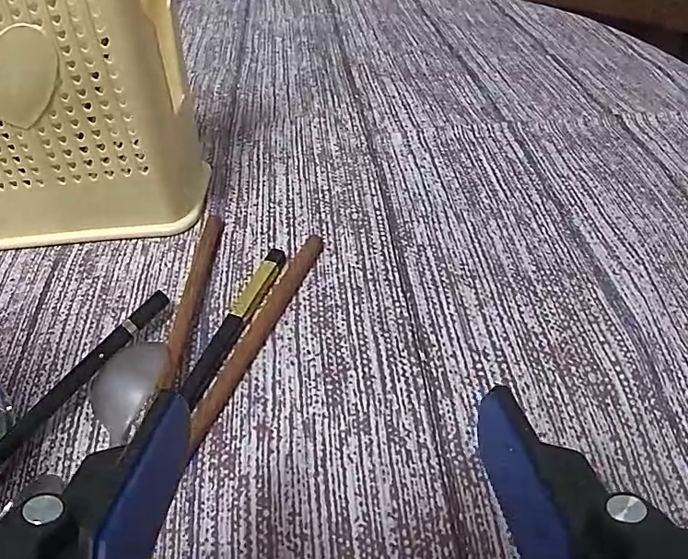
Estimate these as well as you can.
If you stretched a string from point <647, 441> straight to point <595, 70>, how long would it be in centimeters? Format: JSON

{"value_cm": 30.4}

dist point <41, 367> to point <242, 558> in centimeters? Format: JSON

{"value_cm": 12.0}

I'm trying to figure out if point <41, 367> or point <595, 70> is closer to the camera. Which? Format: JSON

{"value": "point <41, 367>"}

